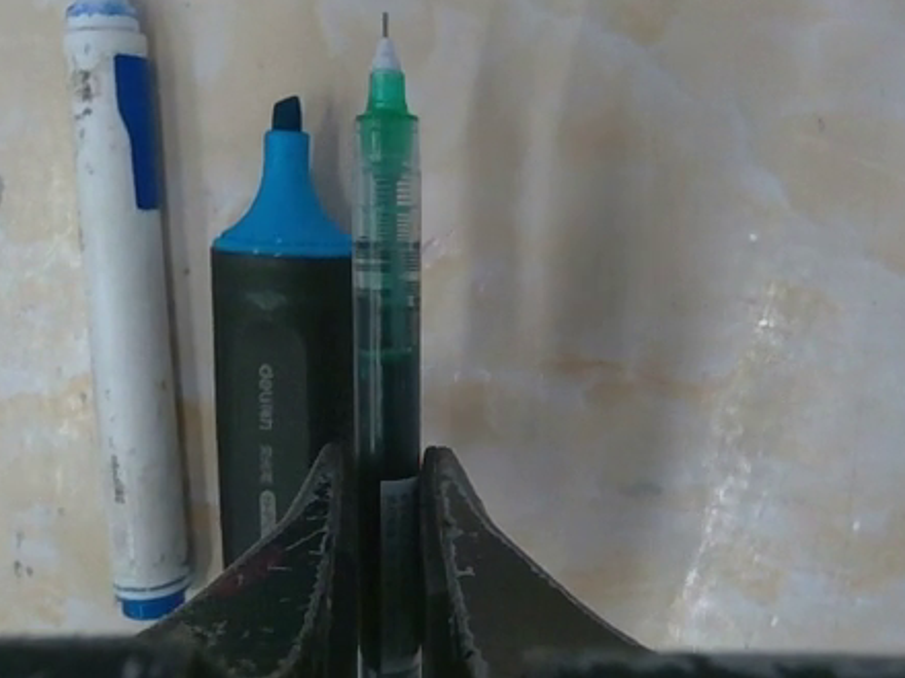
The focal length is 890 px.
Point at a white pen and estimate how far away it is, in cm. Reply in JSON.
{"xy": [103, 33], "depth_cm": 15.9}
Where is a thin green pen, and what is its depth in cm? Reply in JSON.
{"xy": [387, 235], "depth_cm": 12.4}
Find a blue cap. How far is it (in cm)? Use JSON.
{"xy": [284, 229], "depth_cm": 15.5}
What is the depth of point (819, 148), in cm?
14.7
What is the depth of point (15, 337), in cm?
18.7
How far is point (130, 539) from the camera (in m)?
0.172
